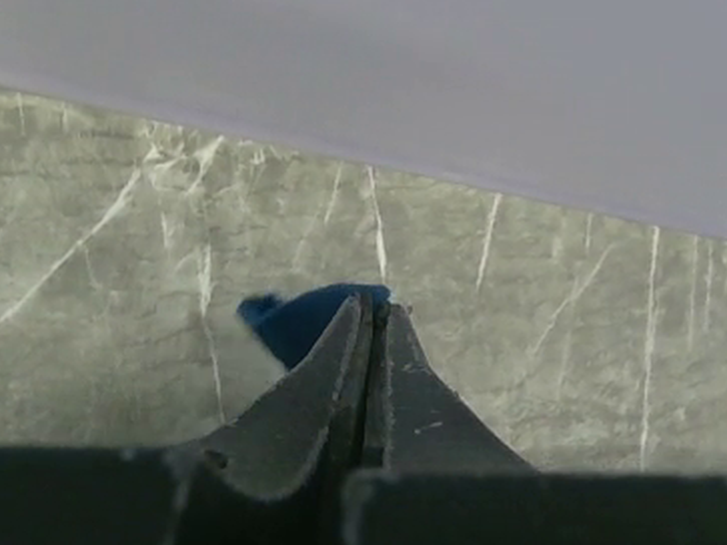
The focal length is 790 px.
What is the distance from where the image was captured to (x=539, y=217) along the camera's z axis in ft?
1.611

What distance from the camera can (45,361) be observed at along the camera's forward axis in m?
0.326

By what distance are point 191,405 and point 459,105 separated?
7.34 inches

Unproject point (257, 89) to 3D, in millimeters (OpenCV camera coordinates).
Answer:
(-48, -84, 358)

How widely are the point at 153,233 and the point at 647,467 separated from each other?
33.7 cm

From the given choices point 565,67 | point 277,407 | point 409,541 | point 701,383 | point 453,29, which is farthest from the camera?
point 701,383

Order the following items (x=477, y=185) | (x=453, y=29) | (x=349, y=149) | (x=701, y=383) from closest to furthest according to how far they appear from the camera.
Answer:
1. (x=453, y=29)
2. (x=349, y=149)
3. (x=477, y=185)
4. (x=701, y=383)

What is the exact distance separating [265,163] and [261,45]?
0.279 ft

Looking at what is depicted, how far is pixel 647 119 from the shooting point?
0.392m

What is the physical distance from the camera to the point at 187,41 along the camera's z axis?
0.318 meters

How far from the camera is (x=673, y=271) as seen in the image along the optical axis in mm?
552

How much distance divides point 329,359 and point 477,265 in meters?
0.353

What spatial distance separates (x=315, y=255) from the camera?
401 mm

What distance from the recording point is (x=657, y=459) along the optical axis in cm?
50.0

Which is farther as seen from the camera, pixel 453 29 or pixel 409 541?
pixel 453 29

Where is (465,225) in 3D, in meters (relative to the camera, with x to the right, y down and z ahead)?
(0.060, -0.028, 0.457)

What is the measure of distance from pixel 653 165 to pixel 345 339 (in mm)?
384

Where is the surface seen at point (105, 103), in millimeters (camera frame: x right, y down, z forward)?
(-117, -78, 360)

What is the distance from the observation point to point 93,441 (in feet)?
1.077

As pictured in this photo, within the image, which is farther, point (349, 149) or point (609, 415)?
point (609, 415)

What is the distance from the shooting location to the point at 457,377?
43.1 cm

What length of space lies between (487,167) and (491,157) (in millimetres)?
17

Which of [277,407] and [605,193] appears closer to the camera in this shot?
[277,407]
